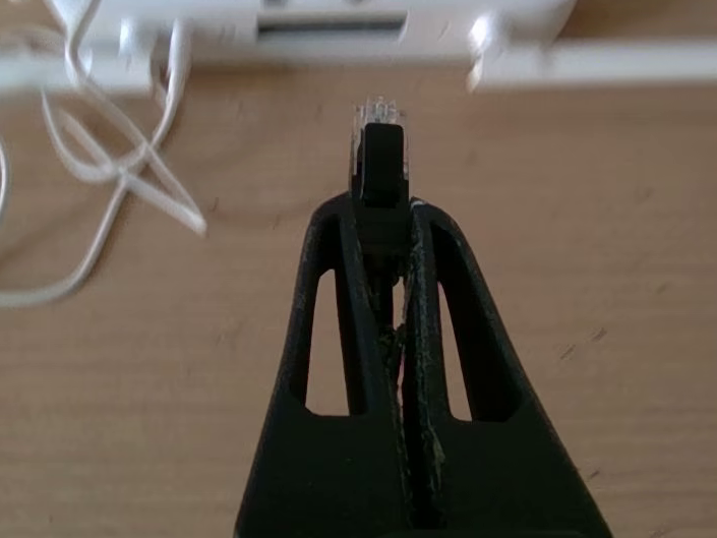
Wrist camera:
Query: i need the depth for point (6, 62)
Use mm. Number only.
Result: 229
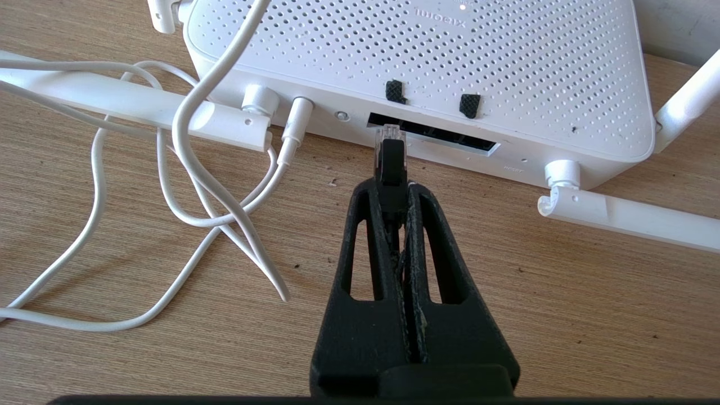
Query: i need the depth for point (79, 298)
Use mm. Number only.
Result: 130
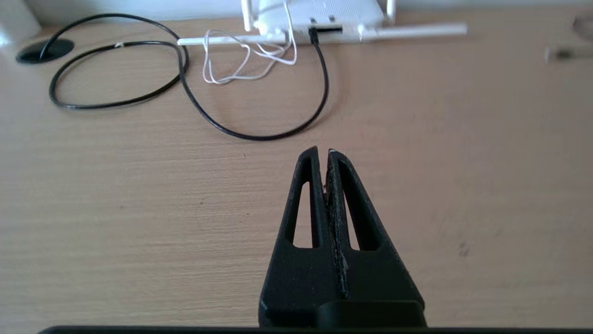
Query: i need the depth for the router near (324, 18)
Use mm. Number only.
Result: 468
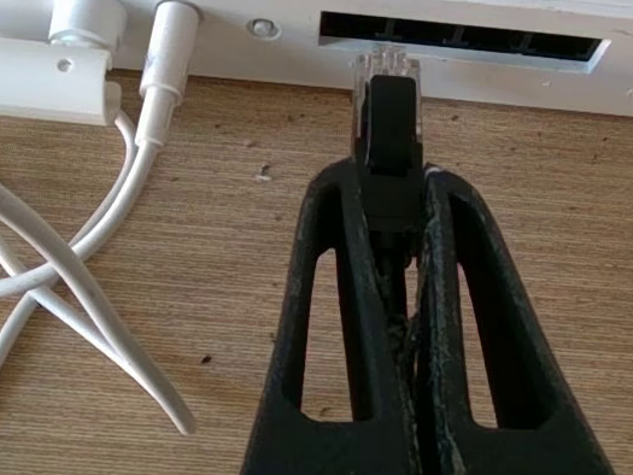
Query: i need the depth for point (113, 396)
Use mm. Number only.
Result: 141
